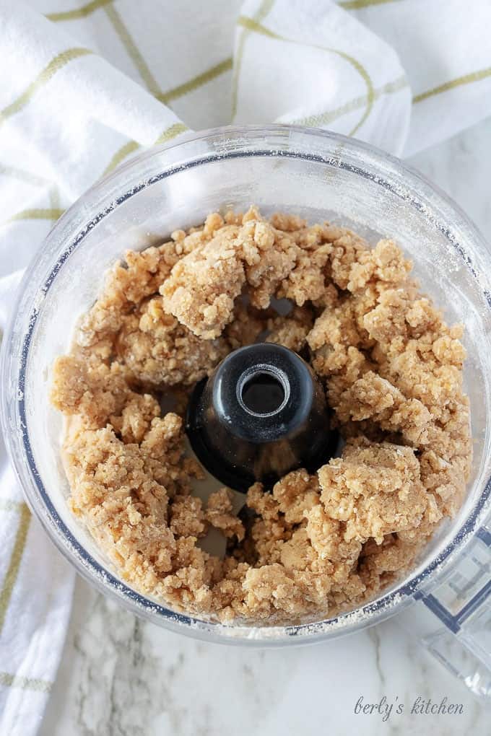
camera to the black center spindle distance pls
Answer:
0.438 m
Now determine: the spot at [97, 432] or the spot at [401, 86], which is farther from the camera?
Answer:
The spot at [401, 86]
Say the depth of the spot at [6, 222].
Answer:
0.522 m
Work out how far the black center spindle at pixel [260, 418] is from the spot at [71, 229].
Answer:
0.105 m
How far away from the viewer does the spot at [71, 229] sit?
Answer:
0.467 m
